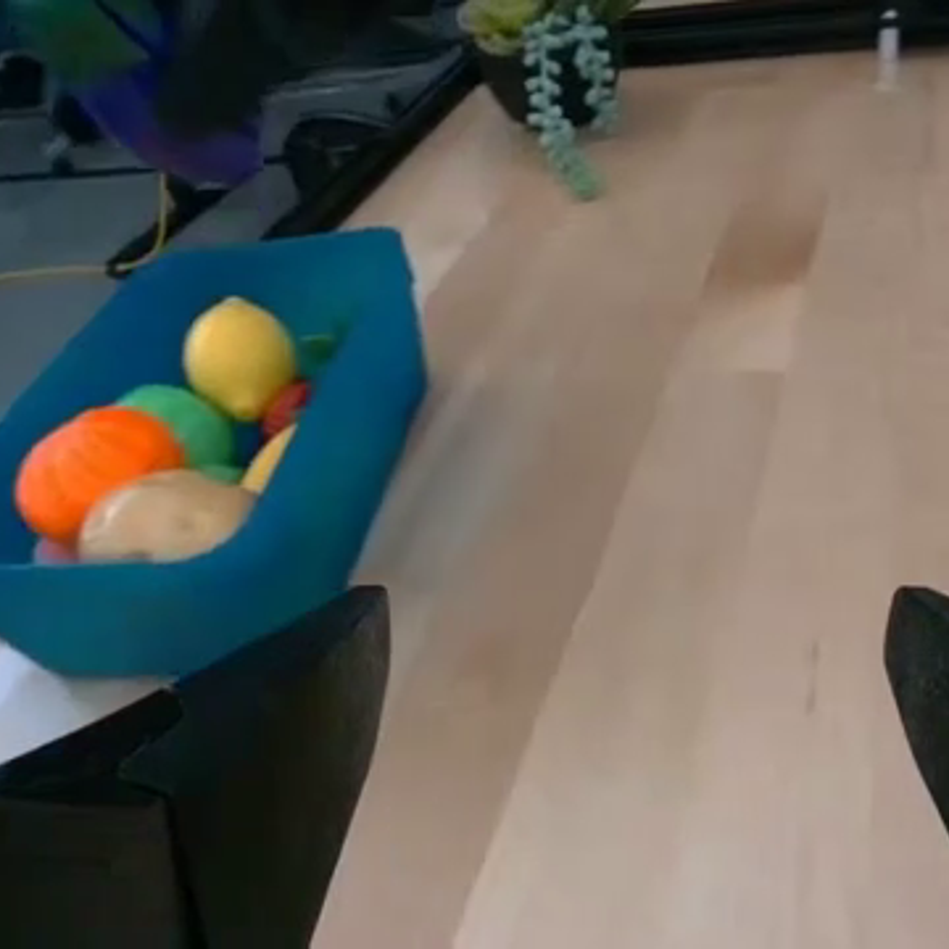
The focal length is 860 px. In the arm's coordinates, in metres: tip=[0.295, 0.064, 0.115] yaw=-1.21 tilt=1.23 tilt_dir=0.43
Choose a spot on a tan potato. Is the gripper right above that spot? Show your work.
Tan potato: pixel (170, 515)
Going straight down, the gripper lands: below the image
Offset right in the image ~ -0.140 m
Offset up in the image ~ 0.111 m
Image right, in the arm's axes = (cos(yaw), sin(yaw)) = (cos(-1.21), sin(-1.21)) = (0.353, -0.936)
Image up, in the arm's axes = (-sin(yaw), cos(yaw)) = (0.936, 0.353)
Move = offset right * image right + offset up * image up = -0.140 * (0.353, -0.936) + 0.111 * (0.936, 0.353) = (0.054, 0.170) m
Target = tip + move = (0.295, 0.064) + (0.054, 0.170) = (0.349, 0.234) m
Distance to move = sqrt(0.054**2 + 0.170**2) = 0.178 m
Lined up (within 0.02 m)? 0.178 >= 0.02, so no
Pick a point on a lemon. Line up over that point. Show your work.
Lemon: pixel (238, 354)
Going straight down, the gripper lands: below the image
Offset right in the image ~ -0.157 m
Offset up in the image ~ 0.222 m
Image right, in the arm's axes = (cos(yaw), sin(yaw)) = (cos(-1.21), sin(-1.21)) = (0.353, -0.936)
Image up, in the arm's axes = (-sin(yaw), cos(yaw)) = (0.936, 0.353)
Move = offset right * image right + offset up * image up = -0.157 * (0.353, -0.936) + 0.222 * (0.936, 0.353) = (0.152, 0.225) m
Target = tip + move = (0.295, 0.064) + (0.152, 0.225) = (0.447, 0.289) m
Distance to move = sqrt(0.152**2 + 0.225**2) = 0.272 m
Lined up before moving (within 0.02 m)? 0.272 >= 0.02, so no
